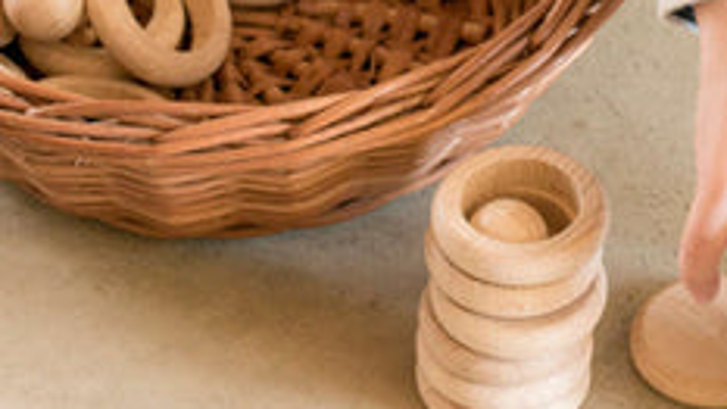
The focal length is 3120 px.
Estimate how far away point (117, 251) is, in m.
0.919
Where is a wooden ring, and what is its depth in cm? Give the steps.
Pixel: (535, 188)
Endpoints: (432, 210), (606, 220)
Apparent span = √((606 - 432)² + (220 - 210)²) = 174 px
Physical span ≈ 4.7 cm
Depth = focal length · physical span / apparent span = 3120 · 4.7 / 174 = 84.3 cm
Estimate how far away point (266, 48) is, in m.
0.947
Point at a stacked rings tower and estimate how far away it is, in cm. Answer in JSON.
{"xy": [510, 295], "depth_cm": 83.1}
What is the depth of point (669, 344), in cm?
88.5
